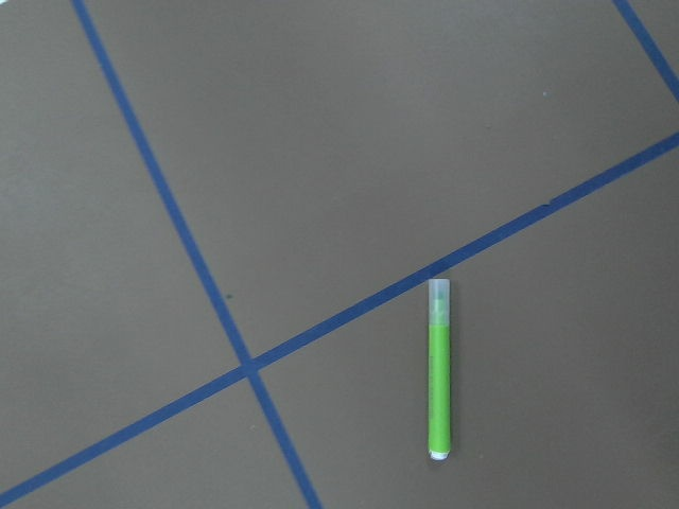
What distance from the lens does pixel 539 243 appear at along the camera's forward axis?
15.32 inches

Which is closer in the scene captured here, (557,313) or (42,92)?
(557,313)

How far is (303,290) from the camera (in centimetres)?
40.2

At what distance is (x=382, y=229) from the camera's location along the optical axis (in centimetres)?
40.1

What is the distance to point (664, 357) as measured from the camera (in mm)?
373

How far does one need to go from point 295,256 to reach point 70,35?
0.949 feet

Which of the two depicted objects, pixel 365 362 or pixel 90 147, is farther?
pixel 90 147

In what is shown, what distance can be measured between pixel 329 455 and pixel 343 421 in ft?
0.094

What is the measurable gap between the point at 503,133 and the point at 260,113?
202 mm

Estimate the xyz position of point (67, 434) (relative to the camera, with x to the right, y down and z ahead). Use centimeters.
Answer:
(-22.6, 14.8, 40.8)

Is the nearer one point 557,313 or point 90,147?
point 557,313

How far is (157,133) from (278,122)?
106 millimetres

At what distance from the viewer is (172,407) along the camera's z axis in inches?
15.83

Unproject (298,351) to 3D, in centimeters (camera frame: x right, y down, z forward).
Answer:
(-3.3, 7.7, 39.8)

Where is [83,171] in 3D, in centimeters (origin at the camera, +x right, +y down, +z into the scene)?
(-22.3, -7.4, 42.9)

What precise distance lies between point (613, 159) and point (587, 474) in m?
0.245

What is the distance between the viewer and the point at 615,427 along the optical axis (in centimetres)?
37.2

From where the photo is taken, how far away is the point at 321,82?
417mm

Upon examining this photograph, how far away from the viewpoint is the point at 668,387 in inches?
14.60

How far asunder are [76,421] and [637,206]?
0.485m

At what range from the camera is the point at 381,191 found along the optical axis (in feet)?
1.326
